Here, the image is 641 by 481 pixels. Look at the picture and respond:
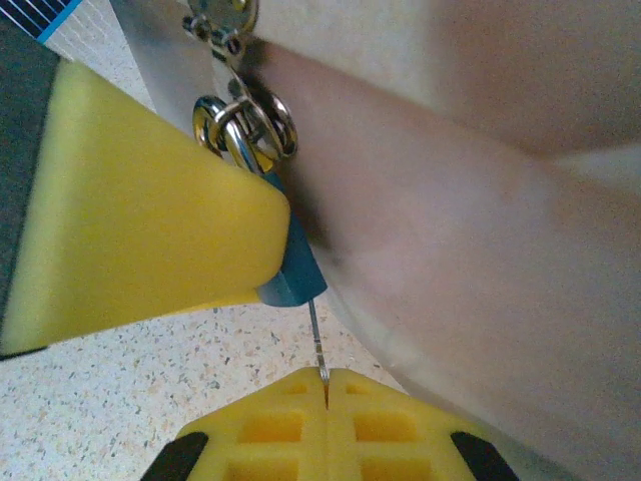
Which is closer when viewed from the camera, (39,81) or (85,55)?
(39,81)

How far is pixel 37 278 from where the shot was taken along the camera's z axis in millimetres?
41

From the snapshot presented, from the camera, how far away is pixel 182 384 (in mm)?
188

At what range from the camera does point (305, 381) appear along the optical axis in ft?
0.27

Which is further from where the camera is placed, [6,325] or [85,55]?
[85,55]

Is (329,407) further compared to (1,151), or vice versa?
(329,407)

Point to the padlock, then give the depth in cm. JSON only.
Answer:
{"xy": [292, 269], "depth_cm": 7.1}

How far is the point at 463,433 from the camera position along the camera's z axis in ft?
0.21

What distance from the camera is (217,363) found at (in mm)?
186

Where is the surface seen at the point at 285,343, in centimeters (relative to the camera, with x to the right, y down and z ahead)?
(-1.6, 4.5, 17.8)

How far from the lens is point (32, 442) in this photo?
20.7 cm

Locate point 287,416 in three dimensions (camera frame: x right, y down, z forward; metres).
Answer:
(-0.006, 0.032, 0.072)

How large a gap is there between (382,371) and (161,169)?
0.422ft

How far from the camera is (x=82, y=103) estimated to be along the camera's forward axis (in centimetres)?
4.3

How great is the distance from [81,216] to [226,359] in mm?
155

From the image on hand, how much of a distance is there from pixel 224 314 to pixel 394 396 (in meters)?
0.14

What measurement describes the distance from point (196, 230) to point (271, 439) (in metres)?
0.04

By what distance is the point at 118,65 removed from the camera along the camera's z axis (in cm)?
40.3

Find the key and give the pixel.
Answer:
[316,343]
